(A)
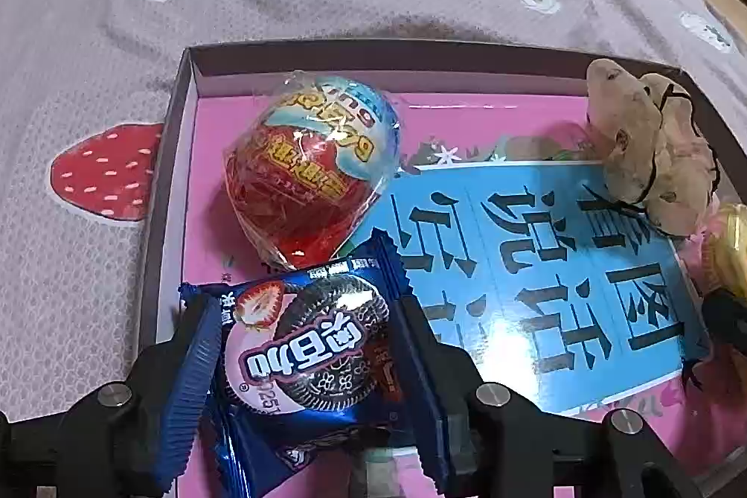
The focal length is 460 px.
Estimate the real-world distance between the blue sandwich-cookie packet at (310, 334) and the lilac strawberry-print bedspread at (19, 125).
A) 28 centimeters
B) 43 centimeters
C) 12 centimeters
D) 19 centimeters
D) 19 centimeters
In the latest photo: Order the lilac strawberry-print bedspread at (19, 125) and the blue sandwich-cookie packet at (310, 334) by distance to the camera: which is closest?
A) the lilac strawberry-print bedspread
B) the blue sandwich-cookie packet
B) the blue sandwich-cookie packet
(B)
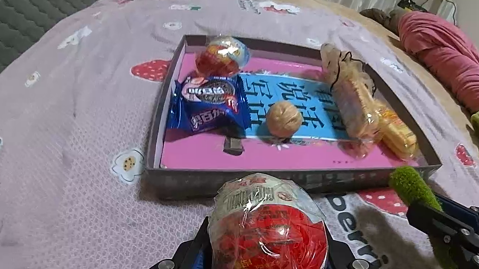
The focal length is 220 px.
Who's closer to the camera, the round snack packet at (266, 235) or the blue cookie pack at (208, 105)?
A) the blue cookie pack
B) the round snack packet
B) the round snack packet
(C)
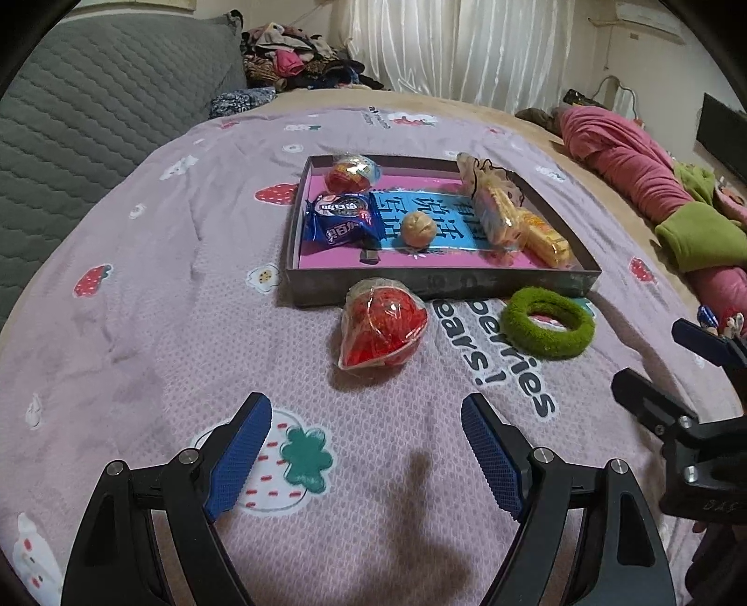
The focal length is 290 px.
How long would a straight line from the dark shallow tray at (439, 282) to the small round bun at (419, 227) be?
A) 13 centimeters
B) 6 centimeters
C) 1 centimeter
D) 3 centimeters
B) 6 centimeters
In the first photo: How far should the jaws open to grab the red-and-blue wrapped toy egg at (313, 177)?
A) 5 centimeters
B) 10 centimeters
A) 5 centimeters
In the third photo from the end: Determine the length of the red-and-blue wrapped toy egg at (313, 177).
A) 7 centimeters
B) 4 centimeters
A) 7 centimeters
